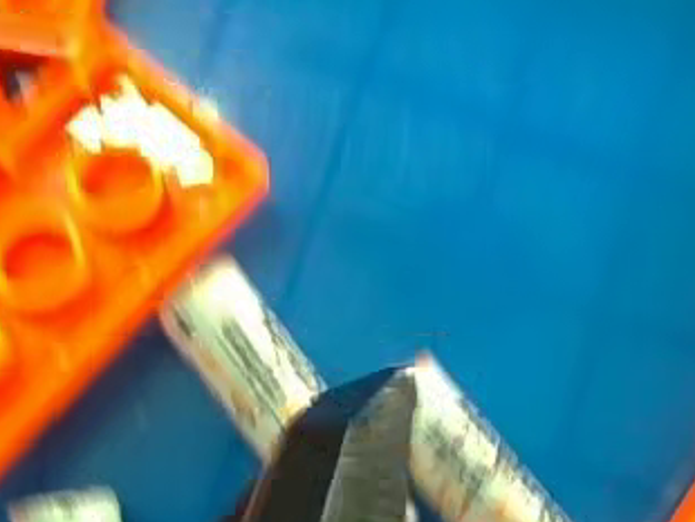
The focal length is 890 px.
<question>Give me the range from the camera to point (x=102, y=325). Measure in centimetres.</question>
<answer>11.4cm</answer>
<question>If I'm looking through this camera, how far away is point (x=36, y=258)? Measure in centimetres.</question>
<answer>11.6cm</answer>
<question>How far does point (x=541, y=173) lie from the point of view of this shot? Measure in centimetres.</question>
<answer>14.2cm</answer>
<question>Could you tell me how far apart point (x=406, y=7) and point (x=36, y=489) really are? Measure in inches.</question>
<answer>3.6in</answer>
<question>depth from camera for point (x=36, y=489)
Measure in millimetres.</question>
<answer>123mm</answer>
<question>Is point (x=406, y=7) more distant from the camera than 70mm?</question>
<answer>yes</answer>
